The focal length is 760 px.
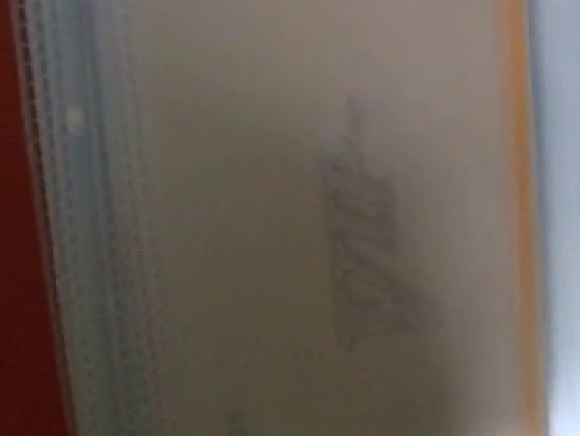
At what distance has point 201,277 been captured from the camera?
96 millimetres

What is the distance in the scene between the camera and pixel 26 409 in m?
0.092

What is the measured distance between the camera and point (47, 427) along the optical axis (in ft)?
0.306

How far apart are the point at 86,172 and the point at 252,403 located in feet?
0.117

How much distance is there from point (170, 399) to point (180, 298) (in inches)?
0.50

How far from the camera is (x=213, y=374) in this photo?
0.097 m

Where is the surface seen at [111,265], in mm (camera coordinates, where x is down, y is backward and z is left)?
(6, -93, 21)

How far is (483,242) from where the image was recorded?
10.7 cm

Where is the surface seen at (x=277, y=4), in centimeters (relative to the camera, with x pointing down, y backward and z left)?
(-2.6, -9.4, 0.1)

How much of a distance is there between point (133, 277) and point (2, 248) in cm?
1.5

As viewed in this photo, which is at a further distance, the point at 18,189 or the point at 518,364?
the point at 518,364

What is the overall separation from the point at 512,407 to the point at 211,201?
56 millimetres

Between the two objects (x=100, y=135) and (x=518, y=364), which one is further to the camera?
(x=518, y=364)

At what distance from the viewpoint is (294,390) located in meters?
0.101

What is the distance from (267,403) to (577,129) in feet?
0.202

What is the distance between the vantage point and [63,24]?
0.286 feet

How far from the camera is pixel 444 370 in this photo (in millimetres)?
107

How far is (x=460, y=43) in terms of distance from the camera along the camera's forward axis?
0.338 feet

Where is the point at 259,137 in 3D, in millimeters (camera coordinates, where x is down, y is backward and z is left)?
(-10, -95, 4)

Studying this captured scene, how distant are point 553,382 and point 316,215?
1.97 inches
